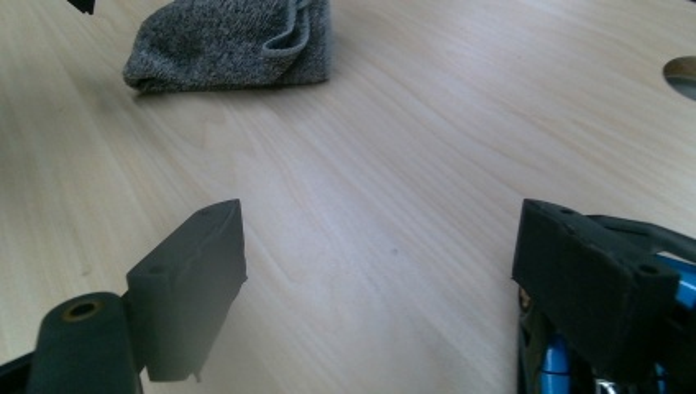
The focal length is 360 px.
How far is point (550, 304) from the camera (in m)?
0.085
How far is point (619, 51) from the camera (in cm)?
25.0
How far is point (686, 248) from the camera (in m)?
0.137
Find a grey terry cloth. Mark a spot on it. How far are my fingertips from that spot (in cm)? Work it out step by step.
Where the fingertips would meet: at (375, 217), depth ~ 11.2 cm
Grey terry cloth: at (214, 45), depth ~ 23.1 cm
Ahead = object depth - fingertip depth = 23.1 - 11.2 = 11.9 cm
Right of the fingertips ~ -9.5 cm
Down from the fingertips ~ -10.5 cm
Distance = sqrt(ahead**2 + right**2 + down**2) = sqrt(11.9**2 + (-9.5)**2 + (-10.5)**2) = 18.5 cm
